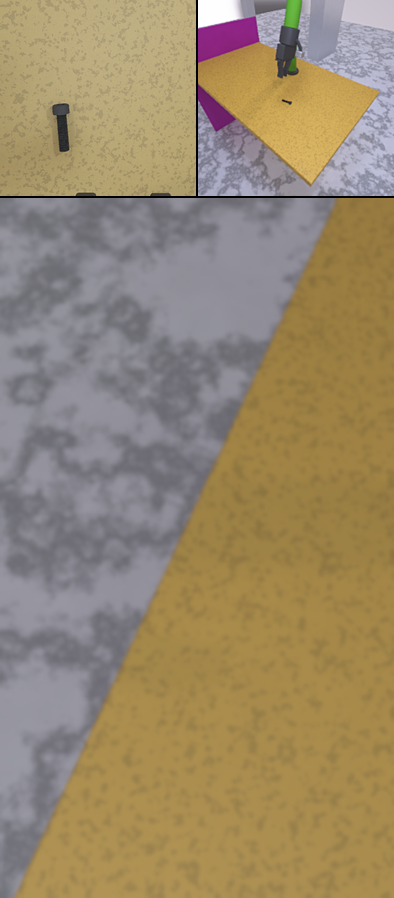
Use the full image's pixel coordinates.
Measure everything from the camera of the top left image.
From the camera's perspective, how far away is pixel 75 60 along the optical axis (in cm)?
27.2

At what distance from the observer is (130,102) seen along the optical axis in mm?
290

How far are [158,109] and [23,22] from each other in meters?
0.193

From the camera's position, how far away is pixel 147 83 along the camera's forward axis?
11.44 inches

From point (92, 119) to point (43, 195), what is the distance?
107 millimetres

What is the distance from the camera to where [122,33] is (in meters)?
0.278

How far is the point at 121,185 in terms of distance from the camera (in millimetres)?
300

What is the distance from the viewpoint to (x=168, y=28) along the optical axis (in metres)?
0.287

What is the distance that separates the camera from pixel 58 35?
0.265 meters

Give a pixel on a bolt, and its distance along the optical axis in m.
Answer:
[62,124], 0.263 m

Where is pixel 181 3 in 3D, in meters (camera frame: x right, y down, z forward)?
(0.108, -0.123, 0.286)

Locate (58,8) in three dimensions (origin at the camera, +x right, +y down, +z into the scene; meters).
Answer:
(-0.044, -0.101, 0.262)

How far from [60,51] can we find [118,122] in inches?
4.37

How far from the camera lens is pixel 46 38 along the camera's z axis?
0.264 m
